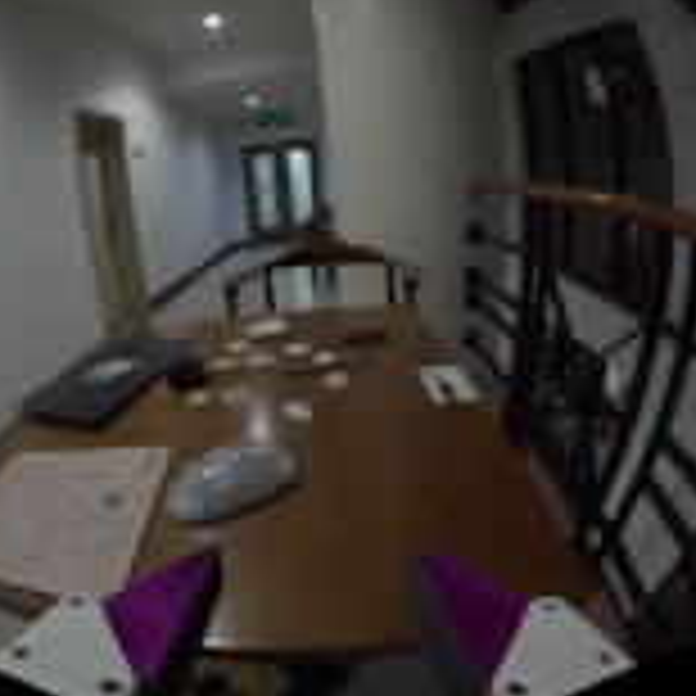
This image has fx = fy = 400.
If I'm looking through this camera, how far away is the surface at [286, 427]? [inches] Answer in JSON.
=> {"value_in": 17.2}
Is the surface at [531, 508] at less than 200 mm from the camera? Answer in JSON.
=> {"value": false}
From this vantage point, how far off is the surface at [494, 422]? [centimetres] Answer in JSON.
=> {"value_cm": 43.1}
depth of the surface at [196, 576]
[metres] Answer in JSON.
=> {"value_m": 0.106}
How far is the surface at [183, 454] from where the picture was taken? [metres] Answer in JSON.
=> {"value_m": 0.392}
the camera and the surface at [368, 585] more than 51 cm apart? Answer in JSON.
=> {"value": false}
